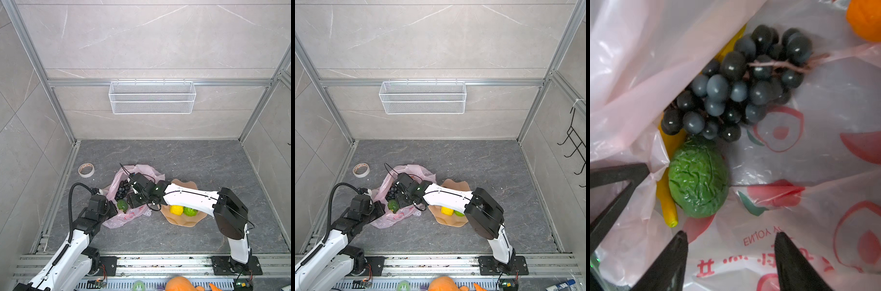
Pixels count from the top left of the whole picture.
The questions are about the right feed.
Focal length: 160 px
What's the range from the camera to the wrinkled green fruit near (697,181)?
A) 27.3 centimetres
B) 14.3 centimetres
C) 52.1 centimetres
B
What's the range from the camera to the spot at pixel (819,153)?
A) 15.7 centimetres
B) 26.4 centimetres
A
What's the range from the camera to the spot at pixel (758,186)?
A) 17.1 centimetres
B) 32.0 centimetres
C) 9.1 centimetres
A
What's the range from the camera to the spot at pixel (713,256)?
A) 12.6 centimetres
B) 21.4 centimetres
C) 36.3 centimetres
A
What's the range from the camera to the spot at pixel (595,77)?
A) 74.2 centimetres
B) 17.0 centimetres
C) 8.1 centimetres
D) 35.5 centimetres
C
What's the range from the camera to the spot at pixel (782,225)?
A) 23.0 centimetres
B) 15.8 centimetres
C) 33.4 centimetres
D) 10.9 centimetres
B
